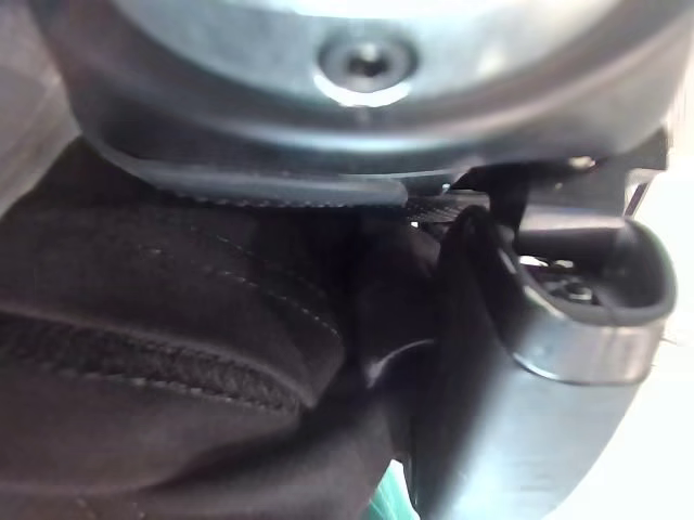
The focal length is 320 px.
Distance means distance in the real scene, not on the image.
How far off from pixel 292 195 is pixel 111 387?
45 mm

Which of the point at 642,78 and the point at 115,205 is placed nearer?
the point at 642,78

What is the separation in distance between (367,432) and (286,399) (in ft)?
0.07

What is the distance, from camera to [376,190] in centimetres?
6.1

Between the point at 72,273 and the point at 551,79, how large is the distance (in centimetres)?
8.1

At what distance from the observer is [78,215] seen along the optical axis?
0.206 feet

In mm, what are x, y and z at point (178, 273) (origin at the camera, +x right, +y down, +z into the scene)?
(-36, -1, 64)

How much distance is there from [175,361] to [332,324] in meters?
0.03

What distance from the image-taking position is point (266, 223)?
0.07 metres

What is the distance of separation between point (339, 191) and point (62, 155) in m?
0.06

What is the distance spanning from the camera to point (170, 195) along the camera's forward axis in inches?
2.68

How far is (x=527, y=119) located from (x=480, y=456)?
2.31 inches

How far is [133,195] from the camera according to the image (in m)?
0.07

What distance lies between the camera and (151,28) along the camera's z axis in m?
0.04

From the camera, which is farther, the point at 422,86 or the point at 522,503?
the point at 522,503

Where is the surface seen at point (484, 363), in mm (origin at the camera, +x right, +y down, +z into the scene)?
(21, 15, 56)

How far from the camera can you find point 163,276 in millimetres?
63

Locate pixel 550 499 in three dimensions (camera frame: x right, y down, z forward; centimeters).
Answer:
(3.9, 4.6, 6.7)

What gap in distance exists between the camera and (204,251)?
0.217ft

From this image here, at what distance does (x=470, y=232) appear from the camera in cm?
6.1
